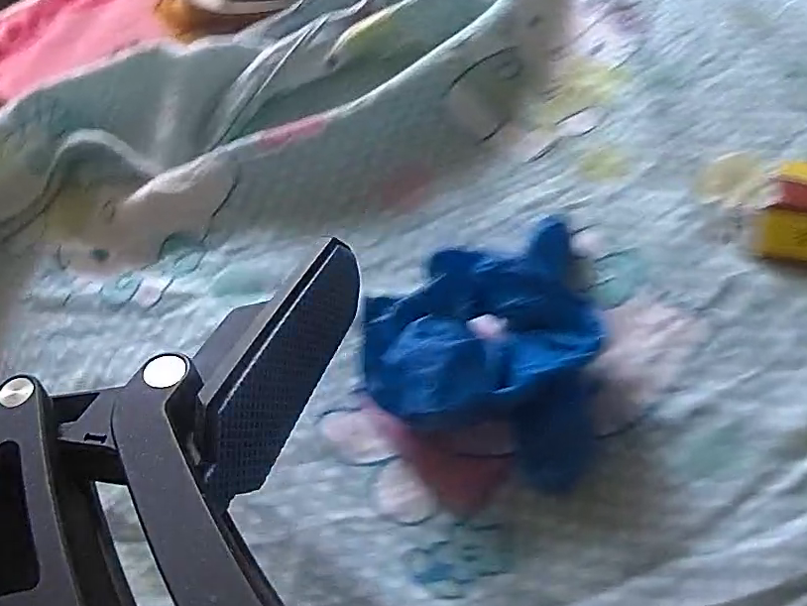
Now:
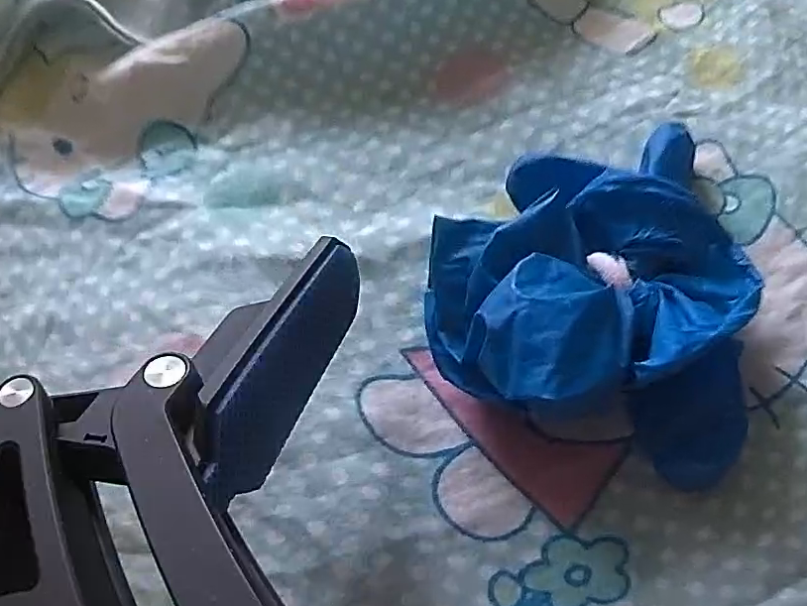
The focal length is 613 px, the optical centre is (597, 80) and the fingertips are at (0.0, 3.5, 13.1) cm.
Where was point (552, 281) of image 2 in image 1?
[439, 333]
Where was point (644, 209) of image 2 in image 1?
[514, 283]
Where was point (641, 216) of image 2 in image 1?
[513, 288]
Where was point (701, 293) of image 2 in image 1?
[556, 343]
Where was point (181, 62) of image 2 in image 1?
[187, 190]
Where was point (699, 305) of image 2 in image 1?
[551, 351]
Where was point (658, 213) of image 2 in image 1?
[524, 286]
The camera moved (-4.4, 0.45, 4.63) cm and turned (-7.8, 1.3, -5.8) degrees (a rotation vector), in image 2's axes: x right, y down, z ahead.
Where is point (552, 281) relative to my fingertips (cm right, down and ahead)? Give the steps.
In image 1: (439, 333)
Lens distortion: too large to triangulate
Depth by eye ≈ 11.2 cm
Right of the camera = (x - centre x) * depth / focal length = (552 - 597) * 11.2 / 613 = -0.8 cm
Down from the camera = (y - centre y) * depth / focal length = (281 - 80) * 11.2 / 613 = 3.7 cm
From the fingertips = (right, down, depth) - fingertips = (-0.8, 3.7, 11.2) - (0.0, 3.5, 13.1) = (-0.8, 0.2, -1.9) cm
Between the fingers? yes
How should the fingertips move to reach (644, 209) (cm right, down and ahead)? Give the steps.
In image 1: (514, 283)
Lens distortion: small
Without the rotation = (514, 283) rotated by (7.8, -1.3, 5.8) degrees = (487, 185)
Shift in x = 487 - 644 = -157 px
Pixels from centre = 487 - 597 = -110 px
Depth = (focal length * move right - pixels from centre * move ahead) / shift = (613 * (-4.4) - (-110) * 4.63) / (-157) = (-2697.2 - (-509.3)) / (-157) = -2187.9 / (-157) = 13.9 cm
Right of the camera = (x - centre x) * depth / focal length = (644 - 597) * 13.9 / 613 = 1.1 cm
Down from the camera = (y - centre y) * depth / focal length = (209 - 80) * 13.9 / 613 = 2.9 cm
From the fingertips = (right, down, depth) - fingertips = (1.1, 2.9, 13.9) - (0.0, 3.5, 13.1) = (1.1, -0.6, 0.8) cm
Between the fingers? maybe
